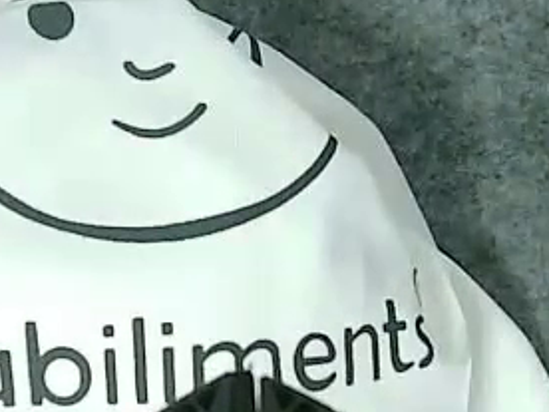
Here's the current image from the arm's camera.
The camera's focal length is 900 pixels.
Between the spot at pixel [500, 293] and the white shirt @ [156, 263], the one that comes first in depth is the white shirt @ [156, 263].
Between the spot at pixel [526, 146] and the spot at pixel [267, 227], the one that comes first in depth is the spot at pixel [267, 227].
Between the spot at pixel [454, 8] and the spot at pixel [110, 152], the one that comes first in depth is the spot at pixel [110, 152].
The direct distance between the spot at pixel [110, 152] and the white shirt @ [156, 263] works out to 26 mm.
